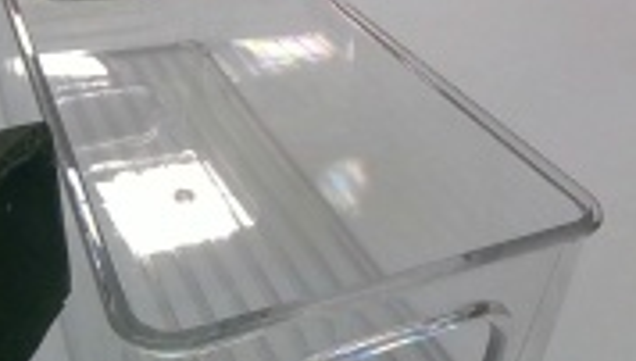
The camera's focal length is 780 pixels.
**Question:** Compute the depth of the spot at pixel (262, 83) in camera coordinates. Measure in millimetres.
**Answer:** 317 millimetres.

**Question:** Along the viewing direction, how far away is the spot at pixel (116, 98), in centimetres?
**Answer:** 33 centimetres.

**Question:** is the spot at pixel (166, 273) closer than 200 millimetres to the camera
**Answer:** No.

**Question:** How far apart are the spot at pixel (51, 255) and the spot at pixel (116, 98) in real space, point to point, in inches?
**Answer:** 10 inches.

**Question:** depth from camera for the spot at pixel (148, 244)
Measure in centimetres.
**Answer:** 26 centimetres.

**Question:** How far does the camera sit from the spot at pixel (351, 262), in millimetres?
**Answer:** 253 millimetres.

